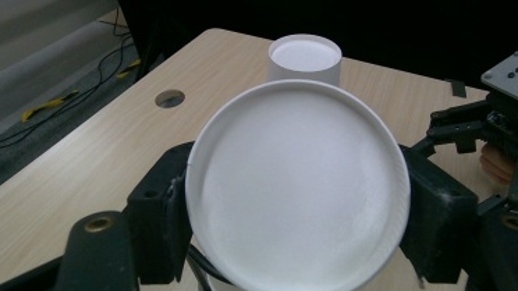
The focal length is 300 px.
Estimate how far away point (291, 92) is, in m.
0.084
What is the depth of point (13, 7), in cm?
128.1
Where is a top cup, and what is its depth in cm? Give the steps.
Position in the image: (305, 54)
Opposite edges: (268, 55), (340, 61)
Span in the image = √((340 − 268)² + (61 − 55)²) = 72 px
Real span ≈ 5.2 cm
Depth = focal length × real span ÷ span in the image = 300 × 5.2 ÷ 72 = 21.7 cm
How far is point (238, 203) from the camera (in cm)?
8.2
